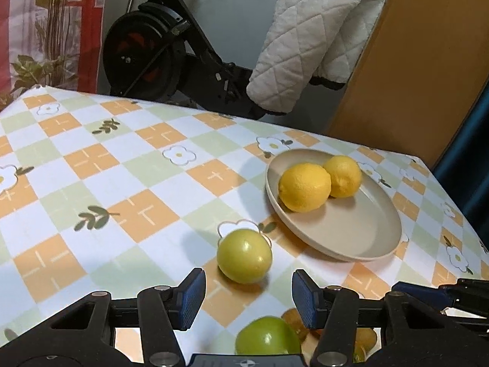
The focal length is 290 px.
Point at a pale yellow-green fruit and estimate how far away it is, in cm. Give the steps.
Location: (244, 255)
Edge pixels: (216, 257), (272, 257)
Size in the image = 272 − 216 = 56 px
Real size ≈ 4.7 cm
Depth = focal length × real size ÷ size in the image = 290 × 4.7 ÷ 56 = 24.3 cm
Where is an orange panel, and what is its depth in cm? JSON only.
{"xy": [427, 45], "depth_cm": 48.6}
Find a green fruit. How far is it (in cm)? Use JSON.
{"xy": [268, 337], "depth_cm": 17.8}
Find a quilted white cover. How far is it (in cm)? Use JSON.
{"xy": [312, 34], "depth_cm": 67.0}
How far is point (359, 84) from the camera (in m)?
0.614
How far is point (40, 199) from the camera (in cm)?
24.5
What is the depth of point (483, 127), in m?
0.510
